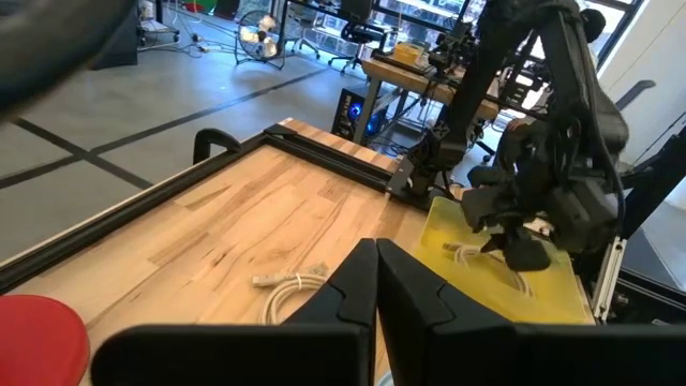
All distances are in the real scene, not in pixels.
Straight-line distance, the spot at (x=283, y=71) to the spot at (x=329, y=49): 986 mm.
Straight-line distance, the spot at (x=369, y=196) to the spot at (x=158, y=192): 398 mm.
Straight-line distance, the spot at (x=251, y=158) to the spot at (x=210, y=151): 87 mm.
